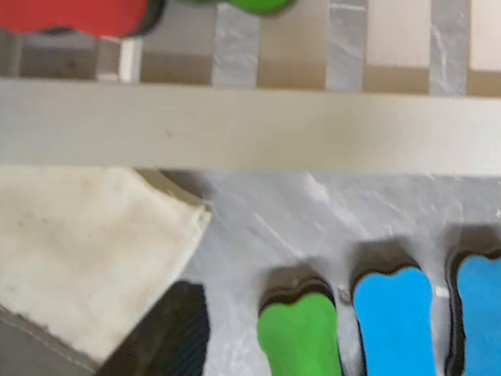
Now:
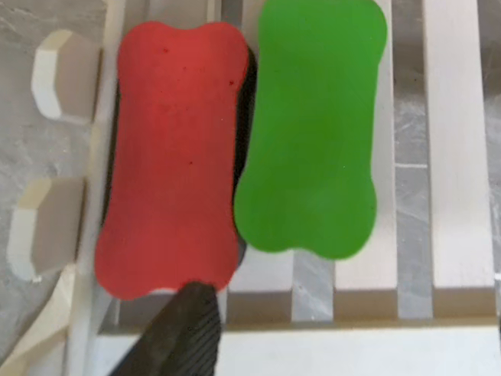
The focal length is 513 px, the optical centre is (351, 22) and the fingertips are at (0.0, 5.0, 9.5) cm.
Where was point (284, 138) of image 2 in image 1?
out of view
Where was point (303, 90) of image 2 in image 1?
out of view
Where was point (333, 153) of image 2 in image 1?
out of view
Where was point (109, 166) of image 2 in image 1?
out of view
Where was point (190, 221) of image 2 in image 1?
out of view
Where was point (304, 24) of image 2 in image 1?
out of view
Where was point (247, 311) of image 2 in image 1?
[162, 73]
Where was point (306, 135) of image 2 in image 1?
out of view
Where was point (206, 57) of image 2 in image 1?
out of view
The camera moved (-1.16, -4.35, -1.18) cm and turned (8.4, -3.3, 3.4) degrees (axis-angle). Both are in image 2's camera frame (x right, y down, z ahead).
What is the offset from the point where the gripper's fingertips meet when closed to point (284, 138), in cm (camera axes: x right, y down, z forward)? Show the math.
In image 1: out of view, so can't triangulate
Estimated depth: about 14.4 cm
Right of the camera: about -1.9 cm
Down from the camera: about 3.1 cm
Offset = (right, down, depth) - fingertips = (-1.9, 3.1, 14.4) - (0.0, 5.0, 9.5) = (-1.9, -1.9, 4.9) cm
Between the fingers? no
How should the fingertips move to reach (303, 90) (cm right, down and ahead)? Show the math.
In image 1: out of view, so can't triangulate
Estimated depth: about 14.8 cm
Right of the camera: about -1.4 cm
Down from the camera: about 1.8 cm
Offset = (right, down, depth) - fingertips = (-1.4, 1.8, 14.8) - (0.0, 5.0, 9.5) = (-1.4, -3.2, 5.3) cm
Between the fingers? no
